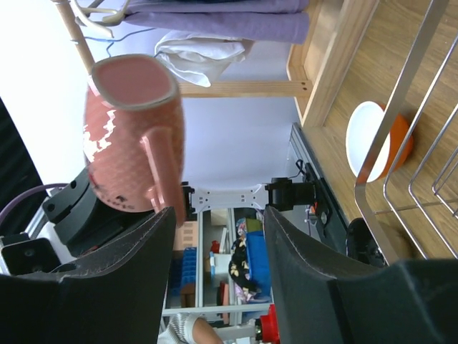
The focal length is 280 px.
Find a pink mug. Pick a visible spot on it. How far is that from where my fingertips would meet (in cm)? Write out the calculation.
Where the fingertips would meet: pixel (219, 210), depth ≈ 14.9 cm
Pink mug: pixel (132, 136), depth ≈ 14.8 cm
Ahead = object depth - fingertip depth = 14.8 - 14.9 = -0.1 cm
Right of the fingertips ≈ -4.6 cm
Down from the fingertips ≈ -3.9 cm
Straight-line distance = √(ahead² + right² + down²) = √((-0.1)² + (-4.6)² + (-3.9)²) = 6.0 cm
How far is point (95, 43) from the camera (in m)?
0.69
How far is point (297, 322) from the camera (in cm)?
7.8
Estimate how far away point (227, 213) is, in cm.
290.1
